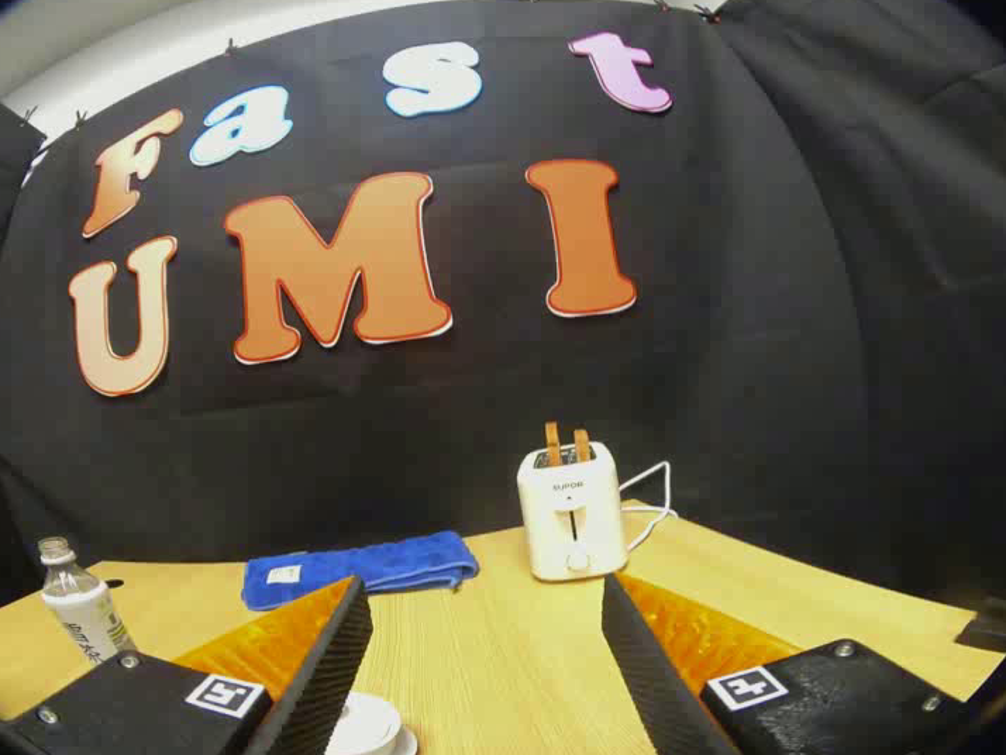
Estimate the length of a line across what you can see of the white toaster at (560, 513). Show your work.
Physical size: about 12.3 cm
Opposite edges: (523, 519), (620, 505)
Size in pixels = sqrt((620 - 523)^2 + (519 - 505)^2) = 98 px
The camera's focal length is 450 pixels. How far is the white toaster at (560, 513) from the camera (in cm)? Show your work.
Depth = focal length * physical size / size in pixels = 450 * 12.3 / 98 = 56.5 cm
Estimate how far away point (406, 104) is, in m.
0.72
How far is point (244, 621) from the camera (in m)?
0.46
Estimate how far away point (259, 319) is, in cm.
71.6
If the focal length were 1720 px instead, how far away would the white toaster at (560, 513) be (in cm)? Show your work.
Depth = focal length * physical size / size in pixels = 1720 * 12.3 / 98 = 215.9 cm
